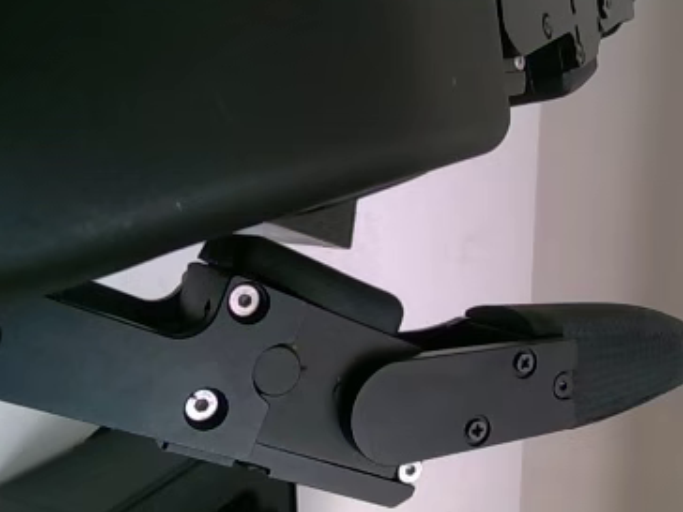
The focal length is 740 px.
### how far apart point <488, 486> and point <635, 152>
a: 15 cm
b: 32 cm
b

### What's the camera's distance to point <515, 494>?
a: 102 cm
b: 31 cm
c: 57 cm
c

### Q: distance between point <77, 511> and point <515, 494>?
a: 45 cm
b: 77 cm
a

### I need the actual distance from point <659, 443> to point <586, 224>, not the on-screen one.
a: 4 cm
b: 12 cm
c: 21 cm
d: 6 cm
c

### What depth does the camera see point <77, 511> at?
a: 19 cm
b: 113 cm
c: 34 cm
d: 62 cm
a

